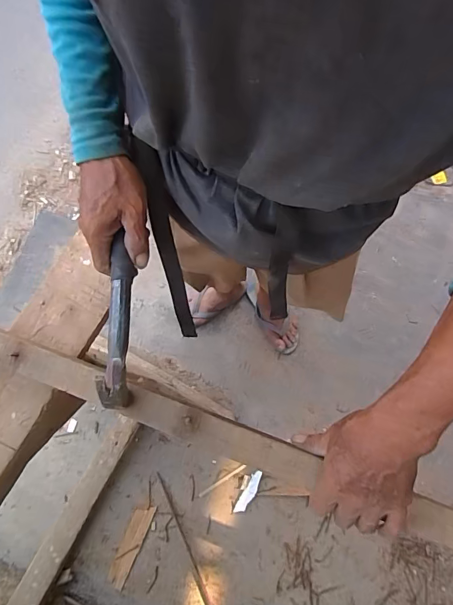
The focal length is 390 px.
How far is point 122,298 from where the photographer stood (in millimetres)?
416

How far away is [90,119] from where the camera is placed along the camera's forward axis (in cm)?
38.1

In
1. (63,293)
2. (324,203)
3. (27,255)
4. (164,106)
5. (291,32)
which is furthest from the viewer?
(27,255)

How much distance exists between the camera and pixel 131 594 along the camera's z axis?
43.53 inches

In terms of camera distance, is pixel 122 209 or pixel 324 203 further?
pixel 122 209

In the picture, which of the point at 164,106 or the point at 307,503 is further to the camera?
the point at 307,503

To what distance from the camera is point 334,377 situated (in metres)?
1.229

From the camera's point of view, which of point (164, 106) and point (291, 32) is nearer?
point (291, 32)

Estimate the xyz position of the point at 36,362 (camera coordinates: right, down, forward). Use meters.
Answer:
(-0.224, 0.070, 0.459)

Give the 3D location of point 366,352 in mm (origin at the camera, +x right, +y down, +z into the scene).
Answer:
(445, 159, 1238)

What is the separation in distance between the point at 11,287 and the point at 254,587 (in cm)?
122.8

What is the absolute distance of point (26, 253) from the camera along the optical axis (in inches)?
55.47

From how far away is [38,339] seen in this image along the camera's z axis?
1.726 ft

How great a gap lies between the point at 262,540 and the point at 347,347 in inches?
24.75

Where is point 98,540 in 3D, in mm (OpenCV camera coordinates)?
(-374, 691, 1136)

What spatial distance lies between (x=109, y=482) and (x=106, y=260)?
3.256 feet

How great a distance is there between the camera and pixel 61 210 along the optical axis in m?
1.476

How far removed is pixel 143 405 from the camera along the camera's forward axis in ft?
1.429

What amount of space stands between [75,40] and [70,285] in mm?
298

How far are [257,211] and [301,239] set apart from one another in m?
0.055

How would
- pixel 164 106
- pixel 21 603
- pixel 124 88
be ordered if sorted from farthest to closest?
pixel 21 603 → pixel 124 88 → pixel 164 106

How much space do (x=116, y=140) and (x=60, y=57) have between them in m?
0.086

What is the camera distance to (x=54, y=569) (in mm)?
1082
